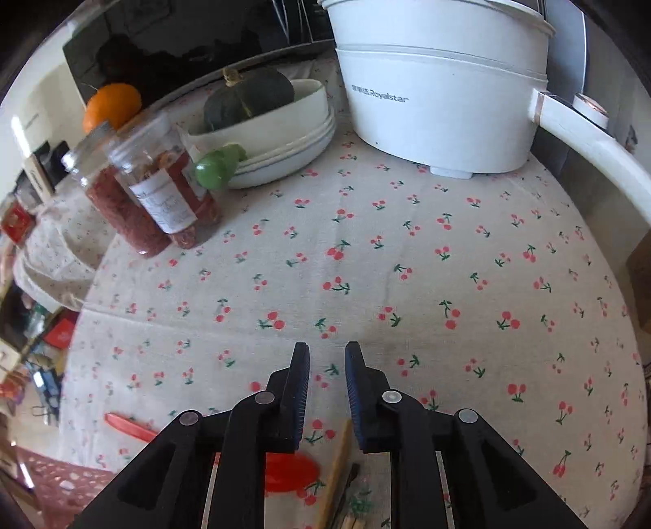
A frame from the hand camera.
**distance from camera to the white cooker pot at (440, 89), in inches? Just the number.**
4.9

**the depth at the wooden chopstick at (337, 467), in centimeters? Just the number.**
10.2

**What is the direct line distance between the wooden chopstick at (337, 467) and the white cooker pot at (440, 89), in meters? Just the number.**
0.247

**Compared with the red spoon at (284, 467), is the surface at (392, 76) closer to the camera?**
No.

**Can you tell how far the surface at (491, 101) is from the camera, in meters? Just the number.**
0.117

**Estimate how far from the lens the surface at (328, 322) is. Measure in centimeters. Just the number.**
14.7

